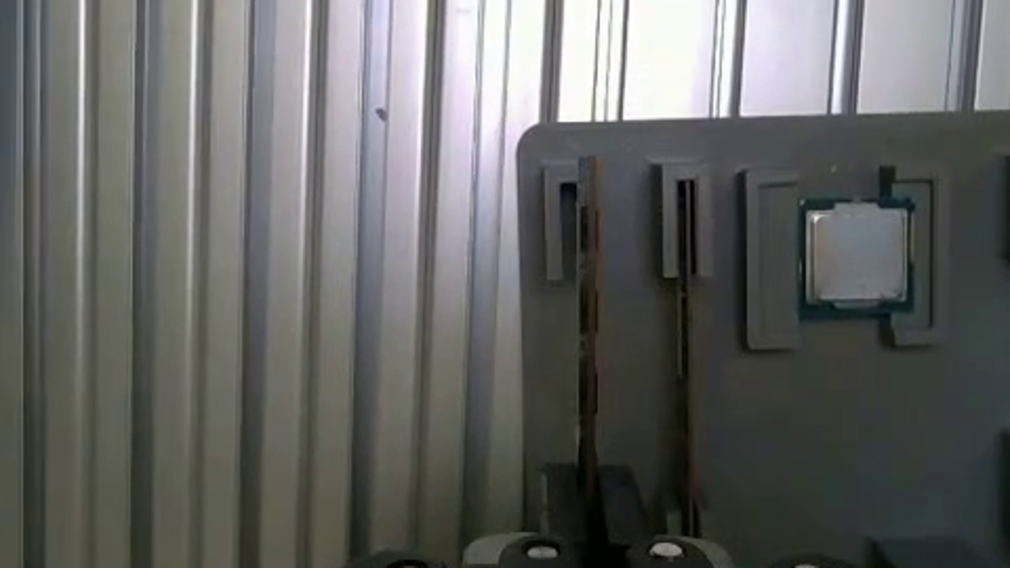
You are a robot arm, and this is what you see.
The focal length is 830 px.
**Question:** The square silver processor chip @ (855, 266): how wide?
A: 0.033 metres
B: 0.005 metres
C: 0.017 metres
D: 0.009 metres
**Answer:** A

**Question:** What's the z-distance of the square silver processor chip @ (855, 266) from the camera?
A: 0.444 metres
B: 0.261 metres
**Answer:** B

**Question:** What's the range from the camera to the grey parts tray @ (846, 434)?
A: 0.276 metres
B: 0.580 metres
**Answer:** A

